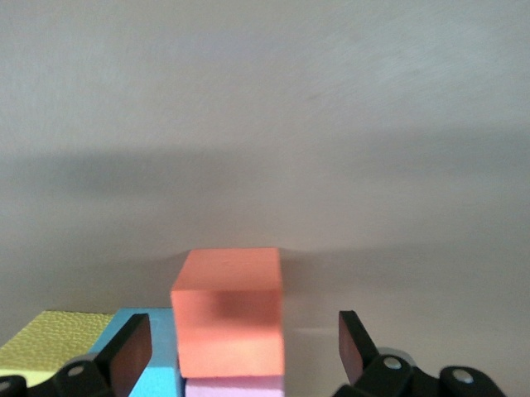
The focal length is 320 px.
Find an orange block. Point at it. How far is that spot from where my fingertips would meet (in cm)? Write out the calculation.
Where the fingertips would meet: pixel (245, 316), depth ≈ 16.4 cm
Orange block: pixel (227, 289), depth ≈ 18.0 cm
Forward = object depth - fingertip depth = 18.0 - 16.4 = 1.6 cm
Right of the fingertips ≈ -1.1 cm
Down from the fingertips ≈ -0.9 cm
Straight-line distance = √(forward² + right² + down²) = √(1.6² + (-1.1)² + (-0.9)²) = 2.1 cm
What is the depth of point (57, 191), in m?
0.226
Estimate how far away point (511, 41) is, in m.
0.200
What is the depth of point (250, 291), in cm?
18.0
